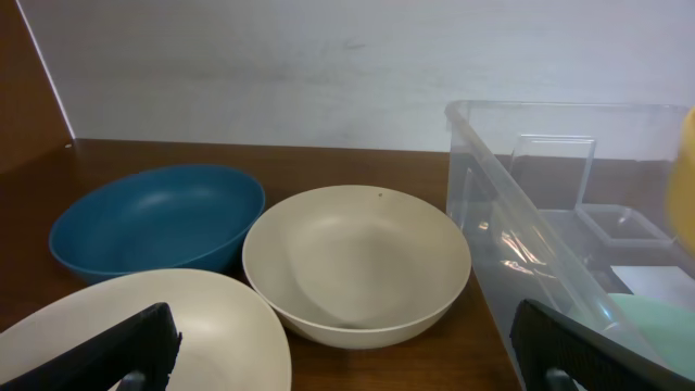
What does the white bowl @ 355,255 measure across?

18.8 centimetres

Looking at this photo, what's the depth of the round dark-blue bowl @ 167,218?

43.0 centimetres

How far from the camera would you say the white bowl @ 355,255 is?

37.7 centimetres

